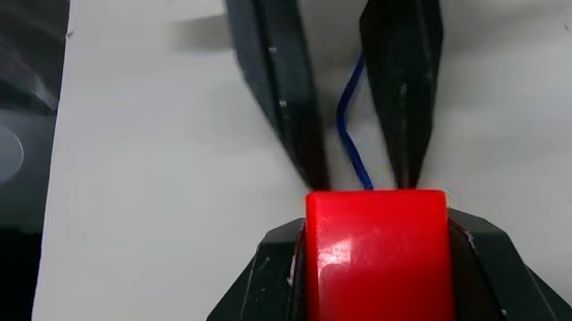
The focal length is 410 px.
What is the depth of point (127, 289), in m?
0.108
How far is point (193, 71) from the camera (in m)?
0.133
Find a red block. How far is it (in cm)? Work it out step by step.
Location: (378, 258)
Opposite edges: (307, 266), (450, 262)
Span in pixels = sqrt((450 - 307)^2 + (266 - 262)^2) = 143 px
Actual span: about 2.8 cm
Depth = focal length * actual span / span in pixels = 410 * 2.8 / 143 = 8.0 cm
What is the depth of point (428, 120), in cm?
9.8
